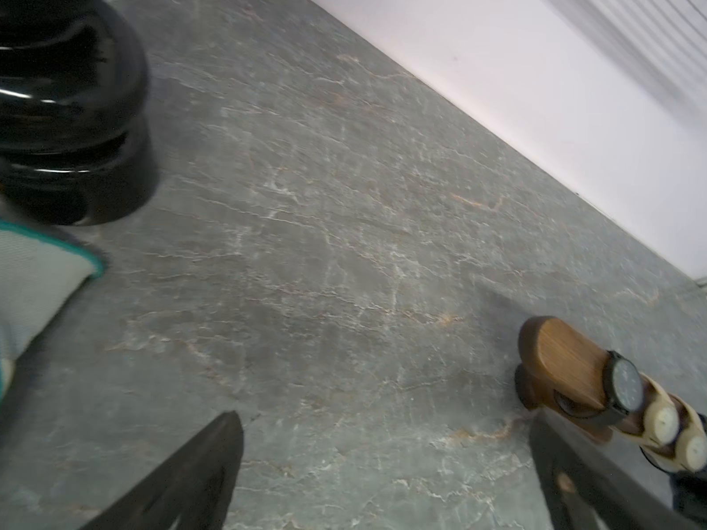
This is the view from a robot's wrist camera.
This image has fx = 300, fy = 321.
How far away does the spot at pixel (545, 224) sit from the point where this was shot, in meters? Just the number. Answer: 0.451
Could you estimate how far the spot at pixel (446, 280) is from the camera, in meters? Just the number. Answer: 0.325
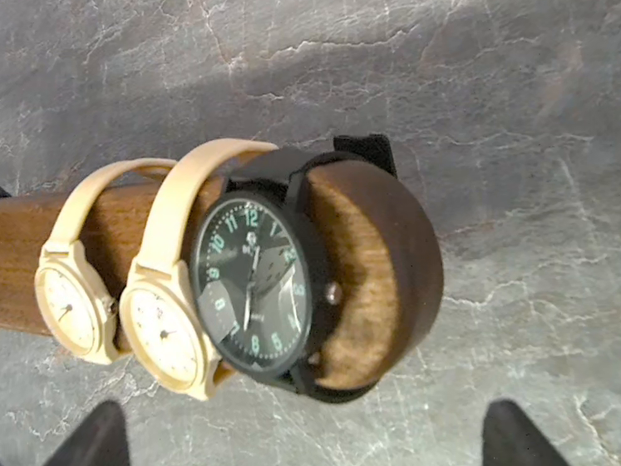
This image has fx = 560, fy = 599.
How far away does the spot at pixel (9, 440) sit from the point where this was shot, in meters? Just the number. Answer: 0.374
Could you estimate how far the spot at pixel (83, 196) is from the camera, in meters? Just the number. Answer: 0.183
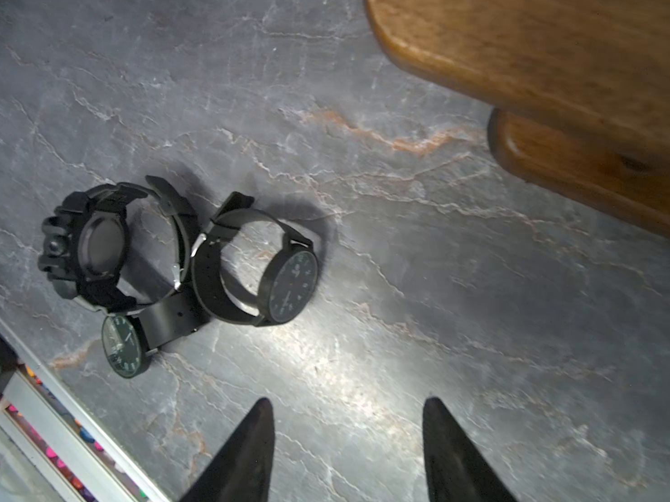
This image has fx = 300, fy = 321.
How far away does the spot at pixel (89, 194) sit from the point where this was shot, in meters? Just the number. Answer: 0.169
Could you estimate how far the spot at pixel (381, 434) is from the camera, in meters? Just the number. Answer: 0.175
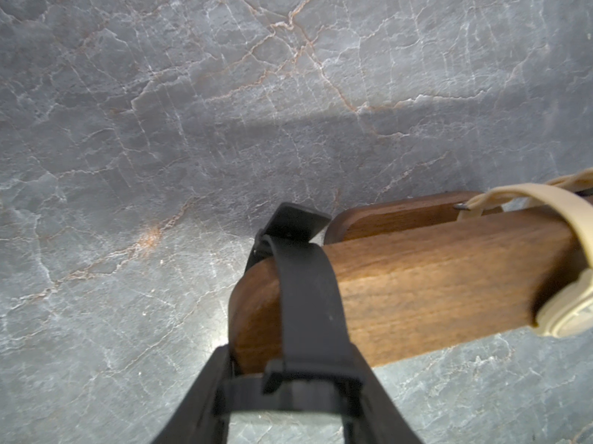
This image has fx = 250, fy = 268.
How far away does the spot at pixel (90, 379) sit from the point where this was shot, in meters? Just the number. Answer: 0.154
Could you estimate how far the spot at pixel (432, 42) is from the camera, in meters? Just the number. Answer: 0.175
